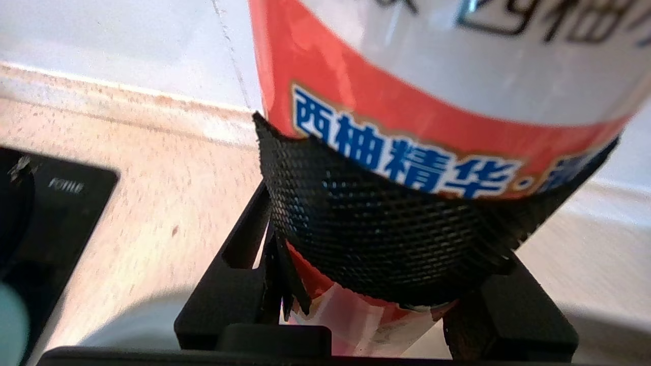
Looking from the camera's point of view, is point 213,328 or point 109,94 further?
point 109,94

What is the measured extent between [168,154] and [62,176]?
0.097 m

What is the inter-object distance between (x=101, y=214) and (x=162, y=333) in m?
0.126

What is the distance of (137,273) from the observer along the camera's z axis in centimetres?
27.6

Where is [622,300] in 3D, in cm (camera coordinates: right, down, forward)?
(26.5, 10.2, 29.2)

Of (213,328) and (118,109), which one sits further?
(118,109)

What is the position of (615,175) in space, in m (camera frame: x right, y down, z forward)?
(0.266, -0.010, 0.300)

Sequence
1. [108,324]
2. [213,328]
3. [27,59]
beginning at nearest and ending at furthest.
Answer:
[213,328]
[108,324]
[27,59]

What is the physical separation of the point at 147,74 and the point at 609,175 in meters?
0.443

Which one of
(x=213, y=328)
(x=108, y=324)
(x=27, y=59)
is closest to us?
(x=213, y=328)

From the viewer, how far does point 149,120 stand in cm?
33.6

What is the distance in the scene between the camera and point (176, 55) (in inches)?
11.35

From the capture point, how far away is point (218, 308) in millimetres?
75

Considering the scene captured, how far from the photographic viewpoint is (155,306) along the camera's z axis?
0.262 meters

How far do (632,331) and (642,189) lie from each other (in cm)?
12.8

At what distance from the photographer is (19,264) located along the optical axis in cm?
27.1

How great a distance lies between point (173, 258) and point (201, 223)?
37 millimetres

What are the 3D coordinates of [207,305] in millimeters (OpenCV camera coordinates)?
(-27, 27, 75)

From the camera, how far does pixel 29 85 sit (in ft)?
1.033

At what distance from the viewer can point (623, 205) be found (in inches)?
12.59

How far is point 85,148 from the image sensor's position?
324 millimetres

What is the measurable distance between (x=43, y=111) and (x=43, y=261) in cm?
16.6

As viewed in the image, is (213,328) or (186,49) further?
(186,49)
